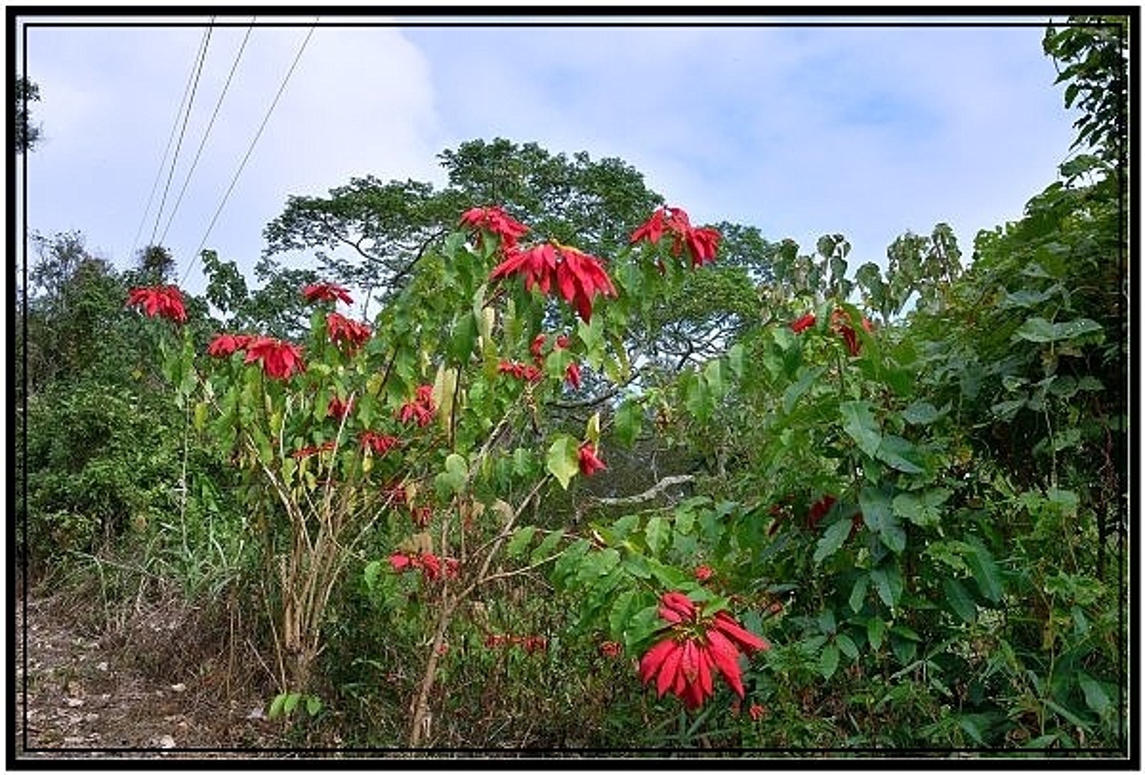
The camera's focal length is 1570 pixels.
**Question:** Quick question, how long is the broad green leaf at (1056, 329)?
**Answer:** 0.6 ft

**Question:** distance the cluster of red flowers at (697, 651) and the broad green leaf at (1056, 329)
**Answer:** 3.8 ft

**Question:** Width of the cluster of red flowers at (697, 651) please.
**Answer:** 0.8 ft

